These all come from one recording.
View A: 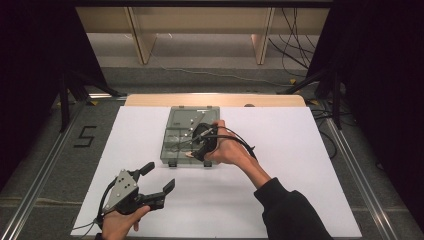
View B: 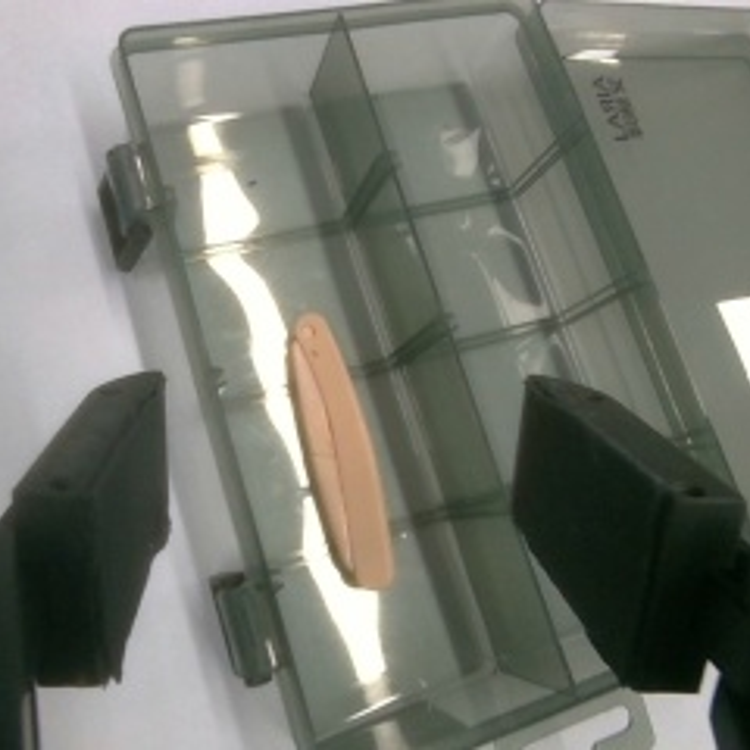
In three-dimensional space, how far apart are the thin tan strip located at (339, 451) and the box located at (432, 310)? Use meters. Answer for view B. About 0.047 m.
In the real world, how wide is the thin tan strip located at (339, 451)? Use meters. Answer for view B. About 0.020 m.
